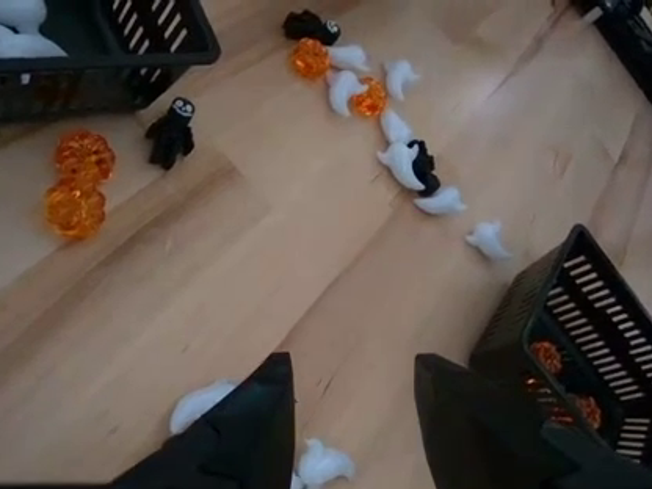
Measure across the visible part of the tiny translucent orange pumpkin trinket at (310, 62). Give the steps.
Real span ≈ 2.4 cm
Edges: (310, 39), (310, 79)
Span in the image = 79 − 39 = 40 px
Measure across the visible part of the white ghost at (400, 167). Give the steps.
Real span ≈ 2.6 cm
Edges: (396, 142), (403, 186)
Span in the image = √((403 − 396)² + (186 − 142)²) = 45 px
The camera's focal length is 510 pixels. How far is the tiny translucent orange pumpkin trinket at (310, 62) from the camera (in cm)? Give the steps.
Distance from the camera = focal length × real span / span in the image = 510 × 2.4 / 40 = 30.6 cm
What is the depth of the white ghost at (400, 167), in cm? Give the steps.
Distance from the camera = focal length × real span / span in the image = 510 × 2.6 / 45 = 29.5 cm
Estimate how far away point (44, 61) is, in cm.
16.4
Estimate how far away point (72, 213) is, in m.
0.195
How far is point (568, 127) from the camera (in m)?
0.453
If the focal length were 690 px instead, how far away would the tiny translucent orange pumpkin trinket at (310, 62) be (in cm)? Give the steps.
Distance from the camera = focal length × real span / span in the image = 690 × 2.4 / 40 = 41.4 cm
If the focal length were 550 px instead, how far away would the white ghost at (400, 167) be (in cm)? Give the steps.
Distance from the camera = focal length × real span / span in the image = 550 × 2.6 / 45 = 31.8 cm
